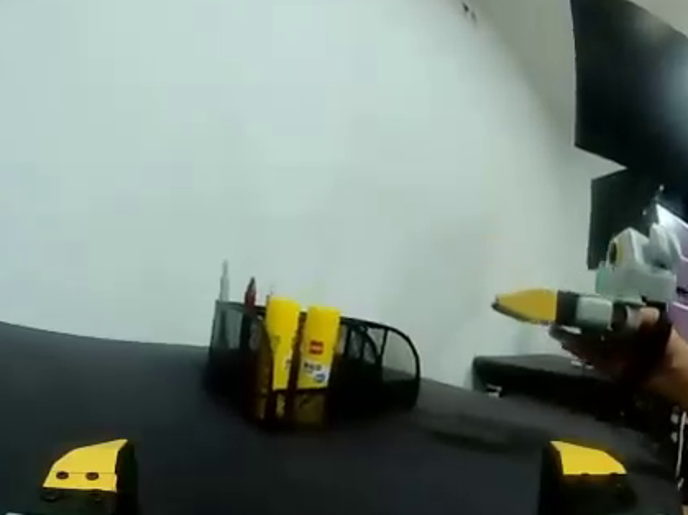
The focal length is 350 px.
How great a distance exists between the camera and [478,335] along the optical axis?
1207mm

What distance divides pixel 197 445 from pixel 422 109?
103.7 centimetres

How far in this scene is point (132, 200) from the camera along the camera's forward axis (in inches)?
19.08

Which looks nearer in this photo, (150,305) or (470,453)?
(470,453)

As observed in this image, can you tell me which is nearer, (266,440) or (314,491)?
(314,491)

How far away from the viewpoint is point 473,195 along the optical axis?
1153mm

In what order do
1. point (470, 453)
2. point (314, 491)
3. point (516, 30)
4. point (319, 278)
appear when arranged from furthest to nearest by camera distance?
1. point (516, 30)
2. point (319, 278)
3. point (470, 453)
4. point (314, 491)

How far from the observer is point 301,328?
0.32 metres

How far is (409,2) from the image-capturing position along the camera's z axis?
0.98 meters

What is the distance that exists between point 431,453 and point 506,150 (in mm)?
1401

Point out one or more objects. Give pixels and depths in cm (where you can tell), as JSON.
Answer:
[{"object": "white wall", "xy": [210, 113], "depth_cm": 57.4}, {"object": "black mesh holder", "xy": [350, 360]}]

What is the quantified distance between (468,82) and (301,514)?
1.42 meters

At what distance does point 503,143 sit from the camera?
1318 mm

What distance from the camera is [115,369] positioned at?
31.7cm

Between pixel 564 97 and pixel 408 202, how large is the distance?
169.5 centimetres

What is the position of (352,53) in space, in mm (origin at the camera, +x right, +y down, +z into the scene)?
(25, -540, 803)

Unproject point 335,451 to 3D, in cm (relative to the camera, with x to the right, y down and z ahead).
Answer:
(-0.6, 15.4, 24.5)

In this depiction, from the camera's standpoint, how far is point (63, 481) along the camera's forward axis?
0.183 feet
